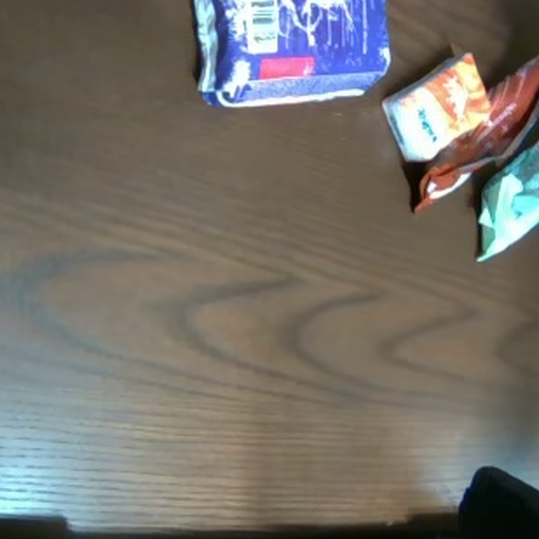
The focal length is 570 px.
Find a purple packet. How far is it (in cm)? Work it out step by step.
Position in the image: (295, 42)
Endpoints: (201, 44), (388, 44)
Apparent span = 388 - 201 = 187 px
Physical span ≈ 12.4 cm
Distance = focal length × physical span / apparent span = 570 × 12.4 / 187 = 37.8 cm
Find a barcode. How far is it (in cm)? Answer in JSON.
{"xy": [267, 18], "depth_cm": 33.9}
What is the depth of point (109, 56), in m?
0.357
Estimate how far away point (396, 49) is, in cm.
45.0
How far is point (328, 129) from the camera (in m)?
0.432
